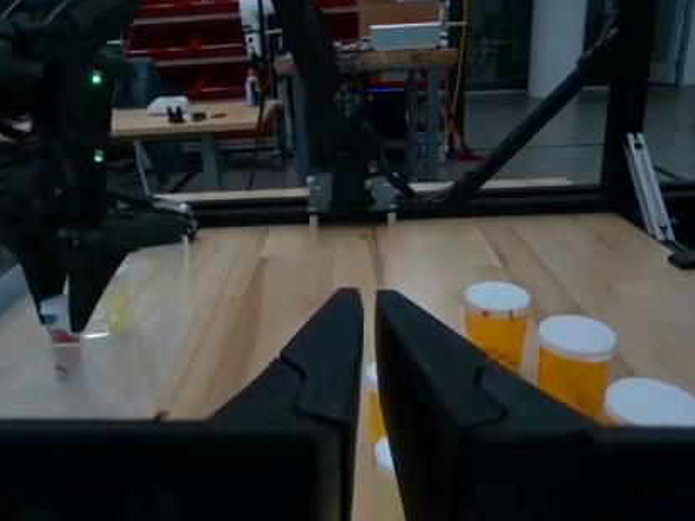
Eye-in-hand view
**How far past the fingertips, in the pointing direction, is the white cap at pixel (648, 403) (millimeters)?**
138

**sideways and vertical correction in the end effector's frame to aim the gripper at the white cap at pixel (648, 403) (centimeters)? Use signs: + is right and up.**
15.7, -12.8

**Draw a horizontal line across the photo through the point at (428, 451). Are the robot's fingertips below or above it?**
above

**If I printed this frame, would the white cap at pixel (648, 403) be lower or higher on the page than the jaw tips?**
lower

